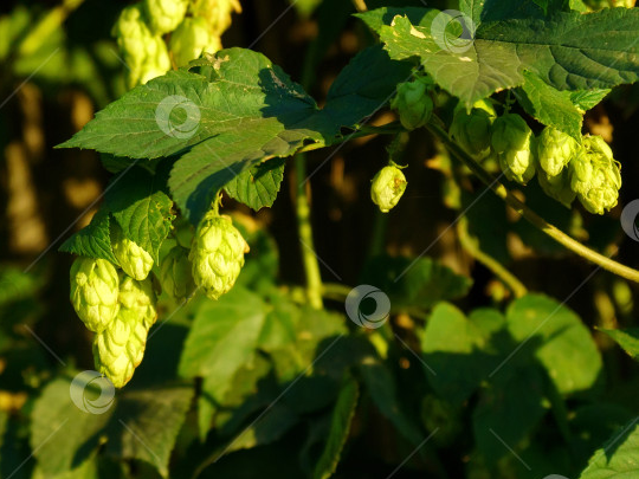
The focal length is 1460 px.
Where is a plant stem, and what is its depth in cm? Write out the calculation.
Position in the image: (307, 235)
Edges: (297, 155), (316, 308)
Size in pixels = sqrt((316 - 297)**2 + (308 - 155)**2) = 154 px
Physical size ~ 7.4 cm
Depth = focal length * physical size / size in pixels = 1460 * 7.4 / 154 = 70.2 cm
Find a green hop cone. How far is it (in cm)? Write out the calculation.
Position in the image: (126, 332)
Edges: (110, 382), (143, 282)
Size in pixels = sqrt((143 - 110)**2 + (382 - 282)**2) = 105 px
Physical size ~ 3.7 cm
Depth = focal length * physical size / size in pixels = 1460 * 3.7 / 105 = 51.4 cm
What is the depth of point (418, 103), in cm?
48.7
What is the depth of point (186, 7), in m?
0.591
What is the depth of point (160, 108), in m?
0.495
